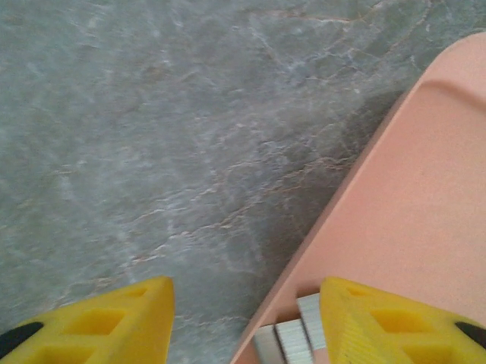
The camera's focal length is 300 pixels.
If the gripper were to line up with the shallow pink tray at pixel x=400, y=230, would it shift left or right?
Right.

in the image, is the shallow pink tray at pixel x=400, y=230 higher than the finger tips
Yes.

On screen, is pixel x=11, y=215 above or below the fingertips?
Above.

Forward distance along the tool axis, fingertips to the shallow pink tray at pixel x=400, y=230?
4.5 cm.

